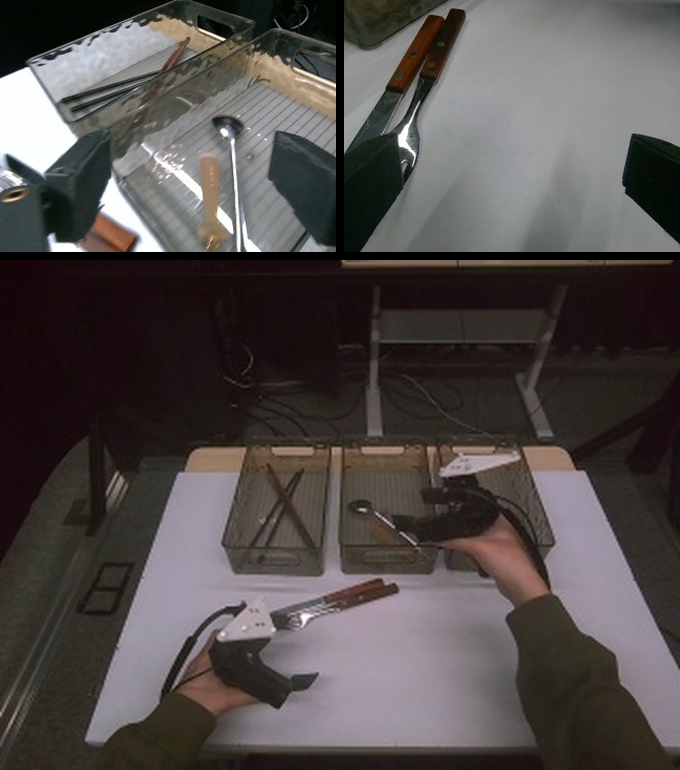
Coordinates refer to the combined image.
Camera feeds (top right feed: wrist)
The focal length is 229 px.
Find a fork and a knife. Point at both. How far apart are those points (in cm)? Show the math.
Fork: pixel (406, 140), depth: about 14.1 cm
Knife: pixel (382, 111), depth: about 14.8 cm
Offset in the image plane: about 2.6 cm
Depth offset = 14.8 - 14.1 = 0.7 cm
Total distance = sqrt(offset in the image plane^2 + depth offset^2) = sqrt(2.6^2 + 0.7^2) = 2.7 cm
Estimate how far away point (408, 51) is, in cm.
17.8
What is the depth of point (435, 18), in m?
0.21
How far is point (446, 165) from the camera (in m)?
0.14
